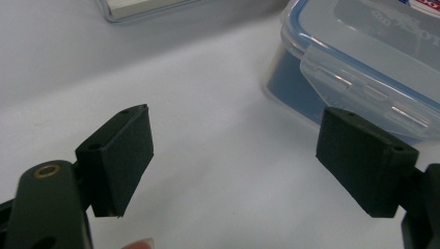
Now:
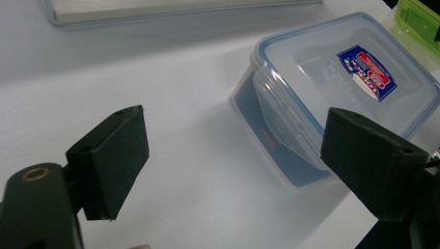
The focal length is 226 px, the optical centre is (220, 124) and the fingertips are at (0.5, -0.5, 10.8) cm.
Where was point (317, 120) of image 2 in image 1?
[411, 88]
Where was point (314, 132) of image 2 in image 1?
[415, 103]
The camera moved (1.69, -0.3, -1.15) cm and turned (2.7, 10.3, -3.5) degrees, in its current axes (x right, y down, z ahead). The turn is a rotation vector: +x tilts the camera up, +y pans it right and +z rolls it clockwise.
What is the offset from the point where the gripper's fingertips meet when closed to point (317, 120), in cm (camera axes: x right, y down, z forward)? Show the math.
Match in image 1: (411, 88)
Lens distortion: small
Without the rotation = (411, 88) rotated by (-2.7, -10.3, 3.5) degrees = (351, 112)
Parallax in x = 351 - 317 = 34 px
Pixels from centre = 351 - 220 = 131 px
Depth = (focal length * move right - pixels from centre * move ahead) / parallax = (226 * 1.69 - 131 * (-1.15)) / 34 = (381.94 - (-150.65)) / 34 = 532.59 / 34 = 15.7 cm
Right of the camera = (x - centre x) * depth / focal length = (317 - 220) * 15.7 / 226 = 6.7 cm
Down from the camera = (y - centre y) * depth / focal length = (120 - 124) * 15.7 / 226 = -0.3 cm
From the fingertips = (right, down, depth) - fingertips = (6.7, -0.3, 15.7) - (0.5, -0.5, 10.8) = (6.2, 0.2, 4.9) cm
Between the fingers? no
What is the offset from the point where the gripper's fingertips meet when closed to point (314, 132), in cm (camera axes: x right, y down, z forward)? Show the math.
Match in image 1: (415, 103)
Lens distortion: small
Without the rotation = (415, 103) rotated by (-2.7, -10.3, 3.5) degrees = (353, 125)
Parallax in x = 353 - 314 = 39 px
Pixels from centre = 353 - 220 = 133 px
Depth = (focal length * move right - pixels from centre * move ahead) / parallax = (226 * 1.69 - 133 * (-1.15)) / 39 = (381.94 - (-152.95)) / 39 = 534.89 / 39 = 13.7 cm
Right of the camera = (x - centre x) * depth / focal length = (314 - 220) * 13.7 / 226 = 5.7 cm
Down from the camera = (y - centre y) * depth / focal length = (132 - 124) * 13.7 / 226 = 0.5 cm
From the fingertips = (right, down, depth) - fingertips = (5.7, 0.5, 13.7) - (0.5, -0.5, 10.8) = (5.2, 1.0, 2.9) cm
Between the fingers? no
